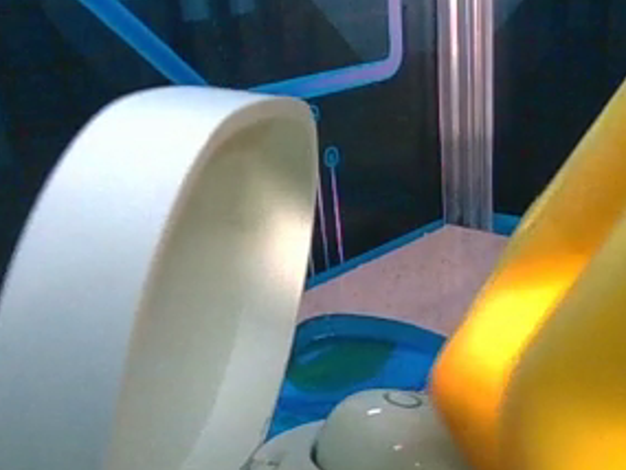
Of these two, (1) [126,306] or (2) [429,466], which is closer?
(1) [126,306]

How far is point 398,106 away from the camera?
0.80 m

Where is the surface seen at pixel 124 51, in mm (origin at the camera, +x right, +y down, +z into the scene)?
(-121, -118, 591)

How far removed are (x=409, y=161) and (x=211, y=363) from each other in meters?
0.75

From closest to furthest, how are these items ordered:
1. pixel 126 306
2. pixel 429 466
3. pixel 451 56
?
pixel 126 306 → pixel 429 466 → pixel 451 56

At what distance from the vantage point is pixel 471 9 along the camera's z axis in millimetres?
799

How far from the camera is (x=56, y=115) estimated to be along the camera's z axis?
0.56 m

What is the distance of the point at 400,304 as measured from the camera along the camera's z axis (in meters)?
0.65

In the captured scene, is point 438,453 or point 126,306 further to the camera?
point 438,453

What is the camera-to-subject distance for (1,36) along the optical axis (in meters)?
0.53

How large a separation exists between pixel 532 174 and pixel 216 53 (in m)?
0.34

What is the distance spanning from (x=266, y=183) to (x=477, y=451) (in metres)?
0.03

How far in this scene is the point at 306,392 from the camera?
329 millimetres

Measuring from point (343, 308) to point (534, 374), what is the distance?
24.08 inches

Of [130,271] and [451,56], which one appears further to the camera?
[451,56]

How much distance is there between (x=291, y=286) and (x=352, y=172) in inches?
26.41

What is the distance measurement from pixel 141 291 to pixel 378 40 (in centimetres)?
73.8

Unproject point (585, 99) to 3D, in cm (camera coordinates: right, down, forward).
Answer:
(24.6, -12.2, 76.5)

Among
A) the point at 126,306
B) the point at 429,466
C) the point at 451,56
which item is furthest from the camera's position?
the point at 451,56

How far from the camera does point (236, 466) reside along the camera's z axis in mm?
83

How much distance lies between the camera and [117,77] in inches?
23.25

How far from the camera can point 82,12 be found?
0.57 m

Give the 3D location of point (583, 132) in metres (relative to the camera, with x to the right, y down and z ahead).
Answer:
(0.248, -0.094, 0.775)
